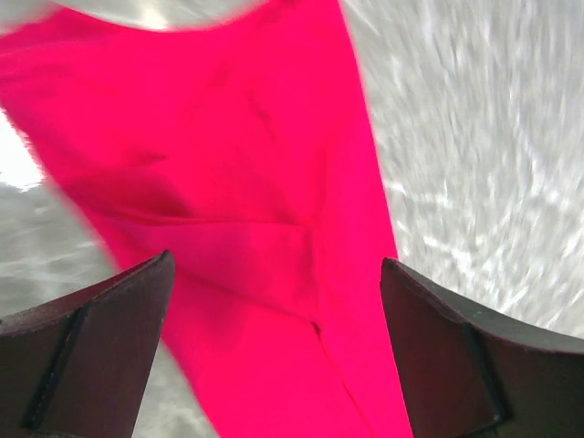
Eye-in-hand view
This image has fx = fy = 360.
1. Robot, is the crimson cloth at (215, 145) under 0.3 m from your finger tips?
Yes.
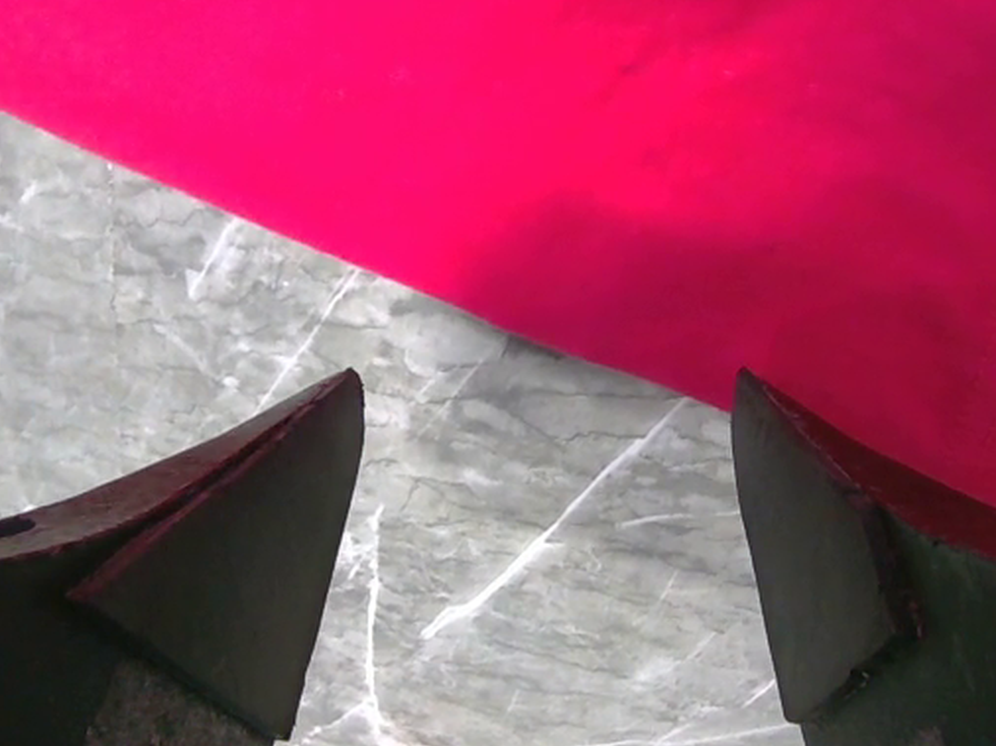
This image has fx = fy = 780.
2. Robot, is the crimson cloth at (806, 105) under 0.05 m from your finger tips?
No.
